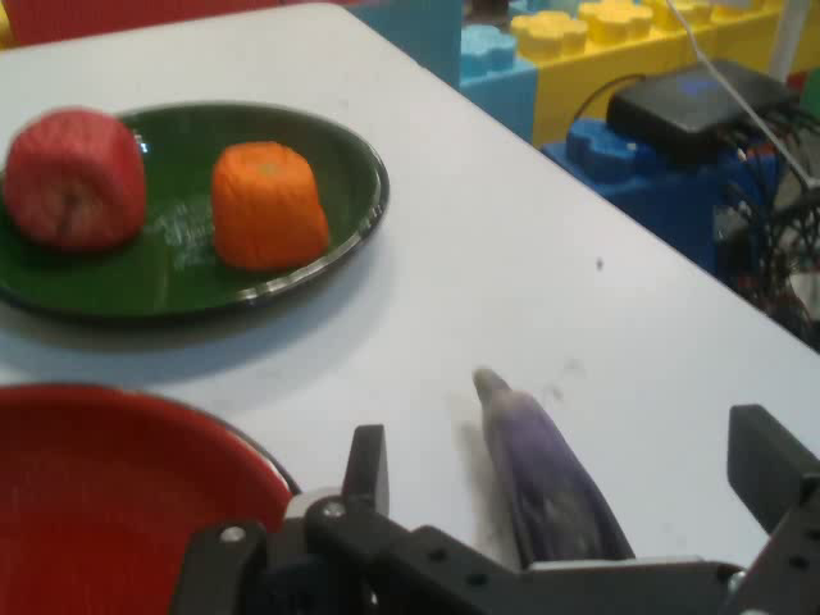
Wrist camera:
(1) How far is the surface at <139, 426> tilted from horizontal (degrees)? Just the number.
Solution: 51
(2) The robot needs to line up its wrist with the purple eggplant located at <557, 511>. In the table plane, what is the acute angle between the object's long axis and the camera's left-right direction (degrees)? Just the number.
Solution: 71
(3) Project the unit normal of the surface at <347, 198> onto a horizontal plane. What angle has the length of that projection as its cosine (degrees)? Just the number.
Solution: 46
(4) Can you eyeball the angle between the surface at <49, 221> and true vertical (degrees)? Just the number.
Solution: 3
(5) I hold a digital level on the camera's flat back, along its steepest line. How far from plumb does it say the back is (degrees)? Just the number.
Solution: 39
